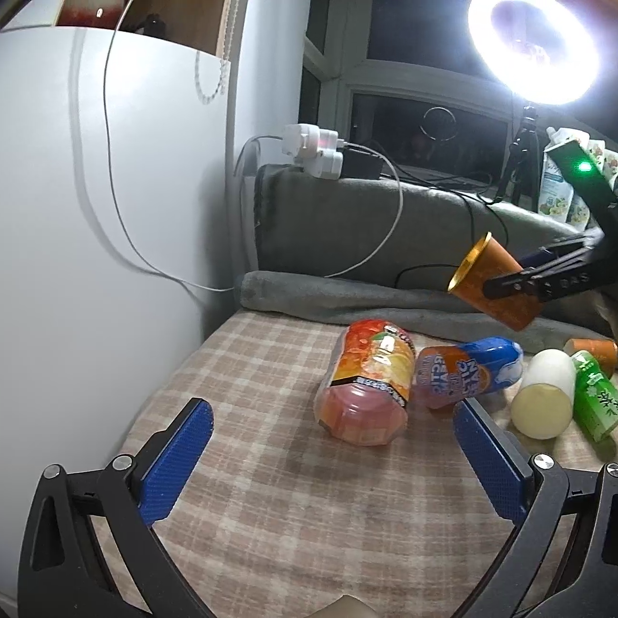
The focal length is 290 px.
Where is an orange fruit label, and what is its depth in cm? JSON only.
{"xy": [368, 383], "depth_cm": 20.9}
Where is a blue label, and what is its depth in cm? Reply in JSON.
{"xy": [466, 368], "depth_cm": 26.4}
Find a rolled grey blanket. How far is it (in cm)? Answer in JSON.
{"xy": [320, 300], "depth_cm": 40.3}
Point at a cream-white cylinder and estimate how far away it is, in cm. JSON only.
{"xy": [545, 395], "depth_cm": 22.9}
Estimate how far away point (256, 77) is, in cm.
36.3
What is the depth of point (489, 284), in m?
0.215
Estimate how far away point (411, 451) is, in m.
0.243
